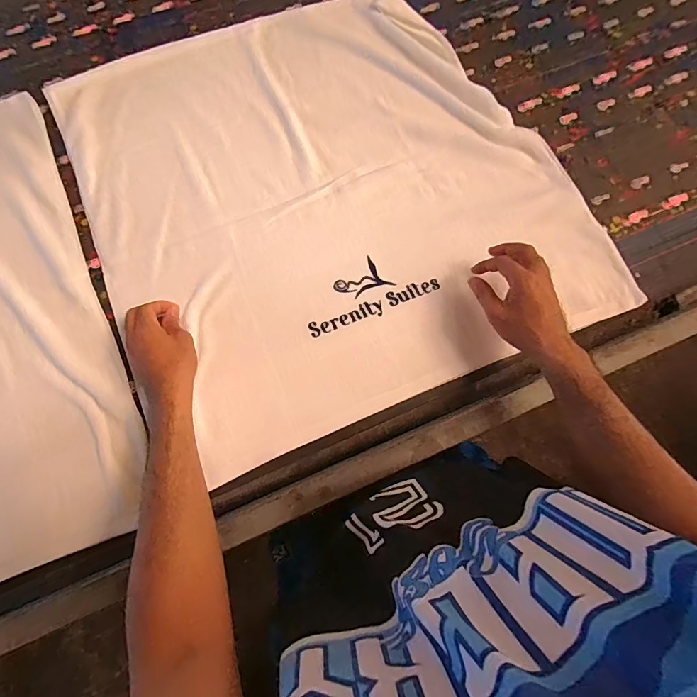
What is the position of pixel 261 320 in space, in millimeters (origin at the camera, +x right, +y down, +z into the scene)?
(-127, -42, 554)

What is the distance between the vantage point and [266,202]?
1.957ft

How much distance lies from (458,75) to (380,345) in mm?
495

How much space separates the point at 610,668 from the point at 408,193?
56.9 cm

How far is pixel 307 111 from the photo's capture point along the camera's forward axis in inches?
25.44

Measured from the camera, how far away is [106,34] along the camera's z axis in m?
0.675

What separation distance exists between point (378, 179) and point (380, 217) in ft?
0.219

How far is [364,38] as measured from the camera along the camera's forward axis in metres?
0.688

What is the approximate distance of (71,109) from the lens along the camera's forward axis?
1.995ft

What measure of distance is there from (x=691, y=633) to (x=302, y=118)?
2.370 feet

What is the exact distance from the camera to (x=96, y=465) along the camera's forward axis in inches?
19.19

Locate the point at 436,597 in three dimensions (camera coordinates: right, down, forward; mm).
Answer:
(61, 178, 305)

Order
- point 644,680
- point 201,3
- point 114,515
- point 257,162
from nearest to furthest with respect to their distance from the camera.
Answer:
point 644,680, point 114,515, point 257,162, point 201,3

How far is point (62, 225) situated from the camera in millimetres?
565

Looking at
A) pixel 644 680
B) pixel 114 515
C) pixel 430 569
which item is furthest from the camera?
pixel 114 515

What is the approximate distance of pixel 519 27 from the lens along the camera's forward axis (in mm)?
749

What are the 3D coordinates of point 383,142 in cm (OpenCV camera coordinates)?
(5.4, -33.9, 63.5)

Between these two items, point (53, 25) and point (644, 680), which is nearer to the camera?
point (644, 680)

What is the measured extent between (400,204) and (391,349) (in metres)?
0.230

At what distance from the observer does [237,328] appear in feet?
1.794

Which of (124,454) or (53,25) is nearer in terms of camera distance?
(124,454)

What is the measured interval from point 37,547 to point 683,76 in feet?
4.129

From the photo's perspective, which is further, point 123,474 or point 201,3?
point 201,3
